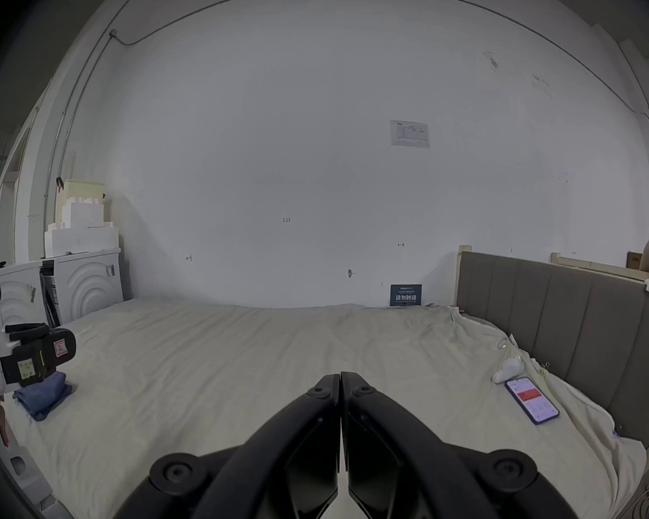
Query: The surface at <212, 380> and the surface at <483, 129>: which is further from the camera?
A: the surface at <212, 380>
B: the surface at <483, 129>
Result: B
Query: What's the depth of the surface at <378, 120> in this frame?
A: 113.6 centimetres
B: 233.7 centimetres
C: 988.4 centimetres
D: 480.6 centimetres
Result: A
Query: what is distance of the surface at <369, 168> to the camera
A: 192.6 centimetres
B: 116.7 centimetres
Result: B
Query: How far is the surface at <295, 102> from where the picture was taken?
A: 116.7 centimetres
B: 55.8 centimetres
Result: A
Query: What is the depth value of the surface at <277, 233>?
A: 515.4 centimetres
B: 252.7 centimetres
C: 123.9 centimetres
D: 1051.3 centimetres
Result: C
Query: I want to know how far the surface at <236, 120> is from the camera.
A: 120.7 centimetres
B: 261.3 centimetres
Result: A
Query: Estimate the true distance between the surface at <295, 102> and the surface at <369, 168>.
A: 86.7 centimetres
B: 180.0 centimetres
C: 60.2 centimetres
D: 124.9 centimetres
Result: C
